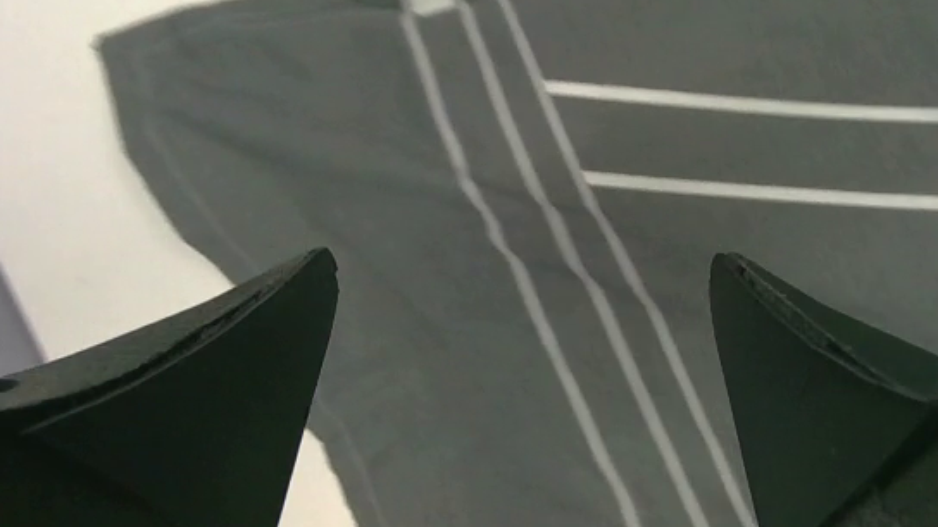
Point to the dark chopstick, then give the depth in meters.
No dark chopstick visible
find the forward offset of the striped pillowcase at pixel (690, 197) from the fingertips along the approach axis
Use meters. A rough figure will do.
Approximately 0.15 meters
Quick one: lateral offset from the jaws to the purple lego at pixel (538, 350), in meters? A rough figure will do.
No purple lego visible
